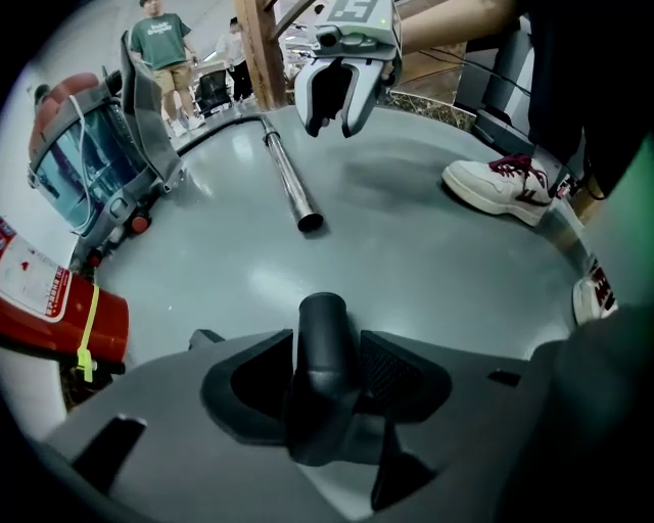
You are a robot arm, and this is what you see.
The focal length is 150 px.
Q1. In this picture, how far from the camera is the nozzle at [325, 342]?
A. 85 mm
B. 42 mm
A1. A. 85 mm

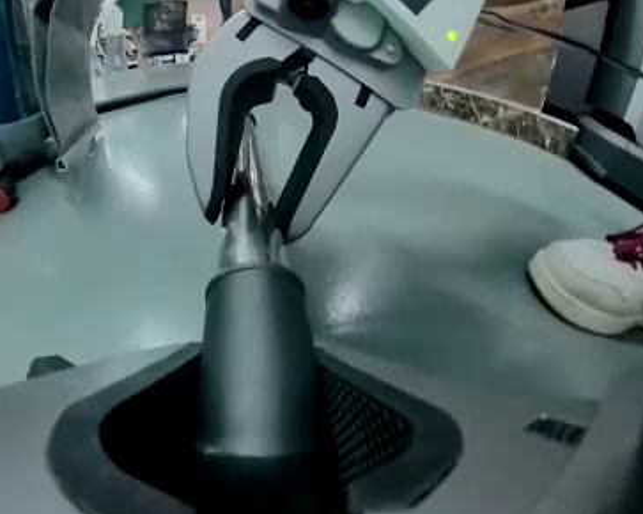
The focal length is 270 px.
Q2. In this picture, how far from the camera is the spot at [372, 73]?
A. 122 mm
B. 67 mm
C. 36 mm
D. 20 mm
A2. A. 122 mm

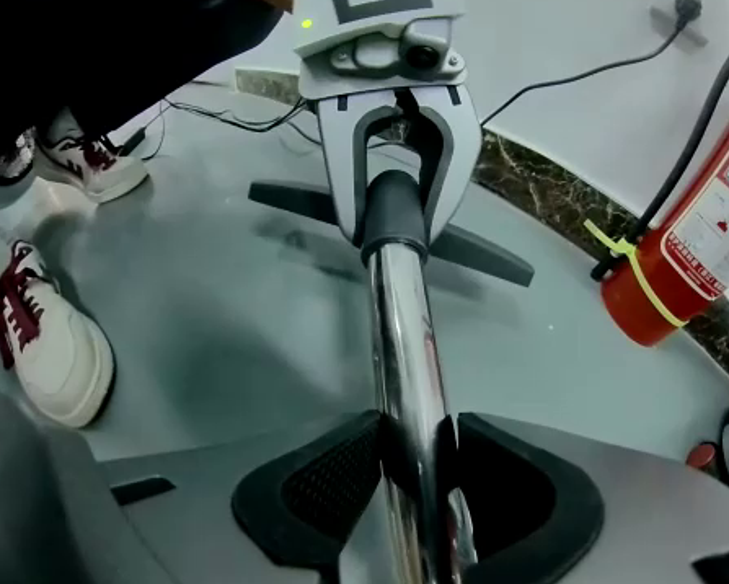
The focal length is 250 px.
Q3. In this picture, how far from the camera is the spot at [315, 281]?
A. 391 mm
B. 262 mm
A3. B. 262 mm

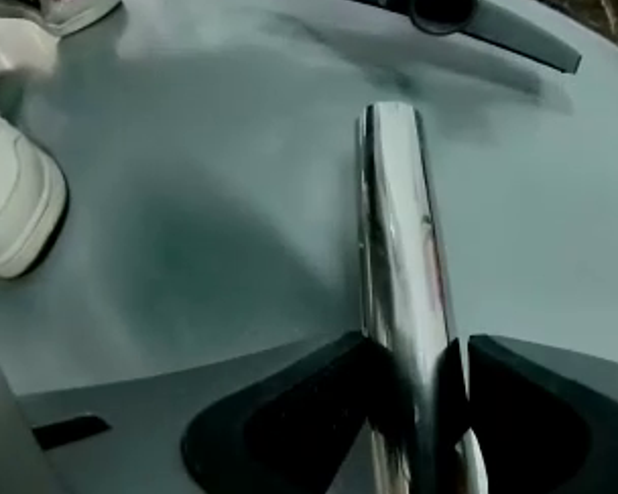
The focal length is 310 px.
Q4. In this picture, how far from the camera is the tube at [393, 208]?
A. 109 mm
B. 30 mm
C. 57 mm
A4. A. 109 mm

